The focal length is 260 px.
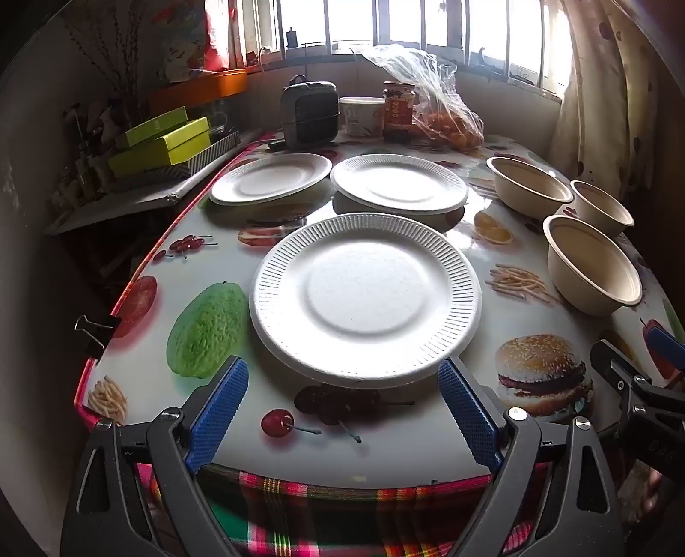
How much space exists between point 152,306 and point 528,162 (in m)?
0.721

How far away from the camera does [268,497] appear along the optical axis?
10.7 cm

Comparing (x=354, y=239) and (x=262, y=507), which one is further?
(x=354, y=239)

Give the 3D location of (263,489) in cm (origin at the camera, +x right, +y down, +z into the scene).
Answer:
(-4.2, 11.1, 10.8)

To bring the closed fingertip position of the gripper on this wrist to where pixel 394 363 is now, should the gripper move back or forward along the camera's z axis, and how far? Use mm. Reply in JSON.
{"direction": "forward", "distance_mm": 19}

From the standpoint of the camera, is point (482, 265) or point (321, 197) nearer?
point (482, 265)

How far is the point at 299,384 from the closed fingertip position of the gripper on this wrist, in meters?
0.040

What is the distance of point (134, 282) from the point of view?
226mm

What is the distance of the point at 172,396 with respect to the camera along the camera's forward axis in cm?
14.3

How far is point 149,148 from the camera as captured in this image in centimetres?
39.0

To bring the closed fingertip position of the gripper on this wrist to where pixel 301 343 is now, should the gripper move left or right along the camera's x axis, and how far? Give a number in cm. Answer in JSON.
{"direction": "left", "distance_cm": 2.5}

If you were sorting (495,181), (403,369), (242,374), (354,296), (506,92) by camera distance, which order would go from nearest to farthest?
1. (242,374)
2. (403,369)
3. (354,296)
4. (495,181)
5. (506,92)

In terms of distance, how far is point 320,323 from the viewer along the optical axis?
0.593ft

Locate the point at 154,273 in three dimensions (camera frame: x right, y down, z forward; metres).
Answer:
(-0.199, -0.015, 0.231)

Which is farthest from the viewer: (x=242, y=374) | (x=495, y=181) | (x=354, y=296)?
(x=495, y=181)

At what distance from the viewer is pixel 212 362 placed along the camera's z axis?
162 mm

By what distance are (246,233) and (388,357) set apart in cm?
19.9

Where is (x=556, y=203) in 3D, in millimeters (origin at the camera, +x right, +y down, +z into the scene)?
(253, -99, 220)

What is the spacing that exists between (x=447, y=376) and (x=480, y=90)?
864 mm

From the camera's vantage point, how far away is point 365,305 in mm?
191

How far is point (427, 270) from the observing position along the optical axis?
211mm

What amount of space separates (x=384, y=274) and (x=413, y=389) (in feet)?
0.323

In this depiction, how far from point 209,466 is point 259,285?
0.134 metres

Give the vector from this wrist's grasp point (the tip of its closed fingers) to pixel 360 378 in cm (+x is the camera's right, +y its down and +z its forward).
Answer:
(1.1, 1.5, 0.7)

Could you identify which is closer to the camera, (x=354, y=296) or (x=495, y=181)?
(x=354, y=296)

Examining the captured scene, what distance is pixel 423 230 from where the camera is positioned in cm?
23.3

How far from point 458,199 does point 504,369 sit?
0.673 ft
